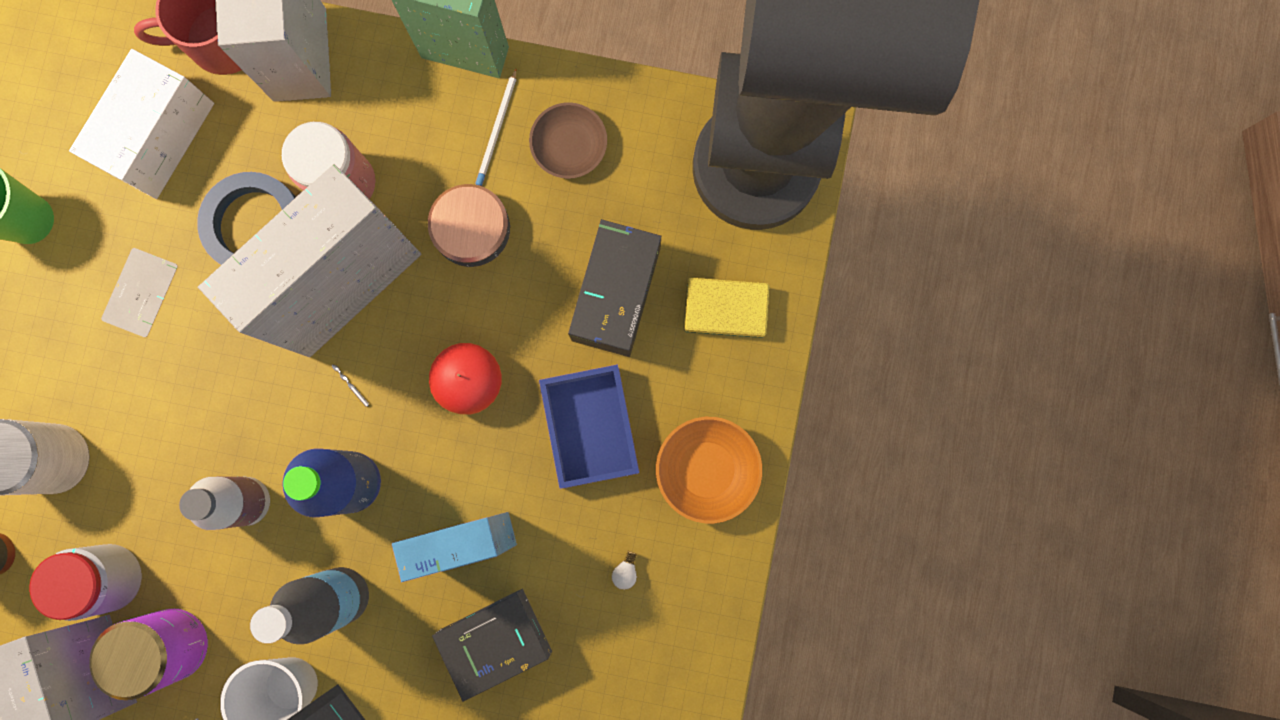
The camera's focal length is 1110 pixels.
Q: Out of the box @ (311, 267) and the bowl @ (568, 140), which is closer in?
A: box
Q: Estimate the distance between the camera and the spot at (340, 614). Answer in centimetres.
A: 106.2
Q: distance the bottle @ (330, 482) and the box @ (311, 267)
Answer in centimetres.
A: 20.3
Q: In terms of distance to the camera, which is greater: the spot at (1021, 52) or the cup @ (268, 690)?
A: spot at (1021, 52)
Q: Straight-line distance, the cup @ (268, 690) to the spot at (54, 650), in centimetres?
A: 21.1
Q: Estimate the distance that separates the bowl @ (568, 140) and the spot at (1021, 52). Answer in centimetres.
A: 132.8
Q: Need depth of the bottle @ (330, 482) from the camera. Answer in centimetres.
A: 104.0
